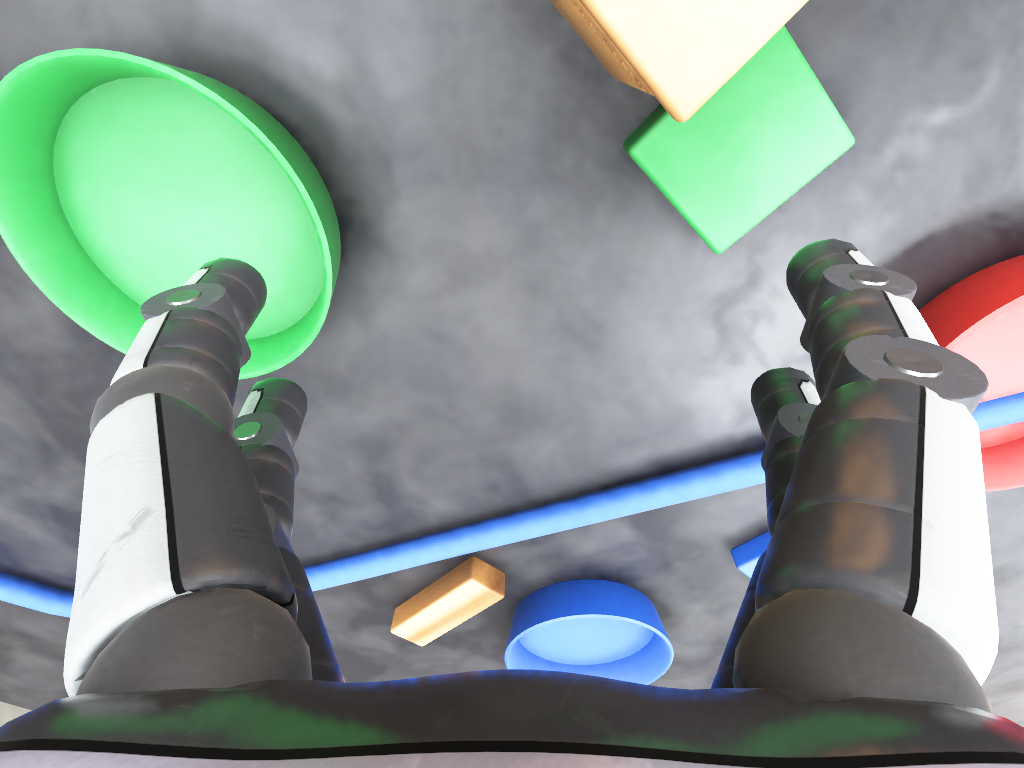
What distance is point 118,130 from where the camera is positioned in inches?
6.39

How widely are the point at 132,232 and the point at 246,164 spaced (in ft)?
0.182

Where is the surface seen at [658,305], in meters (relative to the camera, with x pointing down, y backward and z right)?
(-0.033, -0.205, 0.061)

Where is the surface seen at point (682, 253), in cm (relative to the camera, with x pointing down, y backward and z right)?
(-5.1, -19.2, 6.7)

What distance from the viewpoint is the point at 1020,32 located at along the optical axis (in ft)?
0.492

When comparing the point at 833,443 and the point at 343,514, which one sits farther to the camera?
the point at 343,514

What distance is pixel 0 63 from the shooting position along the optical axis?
6.29 inches

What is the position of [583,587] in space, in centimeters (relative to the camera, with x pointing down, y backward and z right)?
(12.8, -30.9, 4.5)

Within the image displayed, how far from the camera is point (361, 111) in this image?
0.544 feet

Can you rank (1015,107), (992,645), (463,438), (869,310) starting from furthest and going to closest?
1. (463,438)
2. (1015,107)
3. (869,310)
4. (992,645)

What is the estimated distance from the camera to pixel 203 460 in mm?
62

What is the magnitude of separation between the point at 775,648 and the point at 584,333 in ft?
0.580

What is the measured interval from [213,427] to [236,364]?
31 millimetres

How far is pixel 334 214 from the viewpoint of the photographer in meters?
0.181

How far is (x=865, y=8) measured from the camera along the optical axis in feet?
0.483

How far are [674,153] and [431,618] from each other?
0.963 feet

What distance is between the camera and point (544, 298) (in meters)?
0.204

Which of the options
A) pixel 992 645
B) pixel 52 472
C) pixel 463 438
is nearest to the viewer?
pixel 992 645

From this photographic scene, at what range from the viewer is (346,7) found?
150 millimetres

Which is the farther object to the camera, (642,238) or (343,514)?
(343,514)

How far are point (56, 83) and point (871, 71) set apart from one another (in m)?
0.250

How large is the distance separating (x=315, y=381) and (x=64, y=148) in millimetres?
118

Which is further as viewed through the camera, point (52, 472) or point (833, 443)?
point (52, 472)
